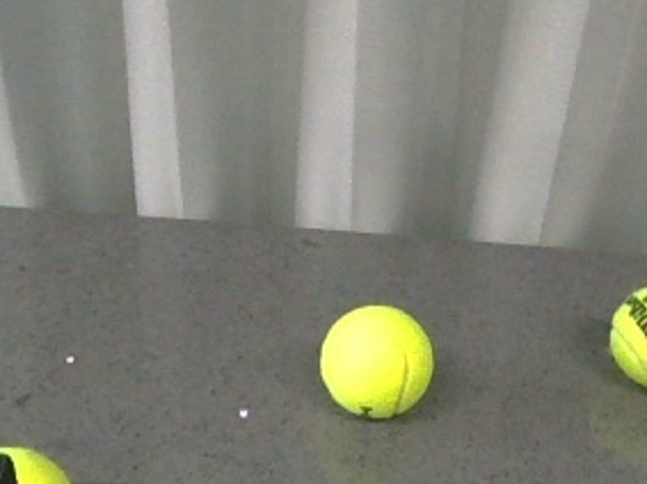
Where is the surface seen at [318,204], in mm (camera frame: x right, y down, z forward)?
(-4, -30, 746)

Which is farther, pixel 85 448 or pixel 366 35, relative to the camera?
pixel 366 35

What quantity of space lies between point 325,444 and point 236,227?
0.283m

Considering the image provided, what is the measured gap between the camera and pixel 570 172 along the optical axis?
727 millimetres

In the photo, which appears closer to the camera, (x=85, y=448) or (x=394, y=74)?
(x=85, y=448)

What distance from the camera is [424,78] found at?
0.706 meters

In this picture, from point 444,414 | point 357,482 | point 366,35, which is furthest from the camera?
point 366,35

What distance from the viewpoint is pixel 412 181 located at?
2.448 feet

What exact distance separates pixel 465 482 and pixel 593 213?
32.7 centimetres

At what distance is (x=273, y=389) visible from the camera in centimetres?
56.7

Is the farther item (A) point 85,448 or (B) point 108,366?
(B) point 108,366

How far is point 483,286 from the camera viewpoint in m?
0.702

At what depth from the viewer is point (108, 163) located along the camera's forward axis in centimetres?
75.1

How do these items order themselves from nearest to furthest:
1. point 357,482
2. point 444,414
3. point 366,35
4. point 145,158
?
point 357,482 < point 444,414 < point 366,35 < point 145,158

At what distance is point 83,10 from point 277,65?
15.0 centimetres

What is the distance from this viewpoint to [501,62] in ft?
2.263

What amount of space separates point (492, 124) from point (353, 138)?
0.108 metres

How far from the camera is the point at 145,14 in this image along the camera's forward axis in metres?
0.669

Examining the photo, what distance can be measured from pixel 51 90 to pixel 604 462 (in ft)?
1.616

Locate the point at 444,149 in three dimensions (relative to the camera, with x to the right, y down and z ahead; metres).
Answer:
(0.096, -0.073, 0.738)

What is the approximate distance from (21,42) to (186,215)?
0.184 m

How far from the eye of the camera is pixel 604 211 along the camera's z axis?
29.67 inches

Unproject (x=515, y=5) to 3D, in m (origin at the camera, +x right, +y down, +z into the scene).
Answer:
(0.138, -0.169, 0.672)
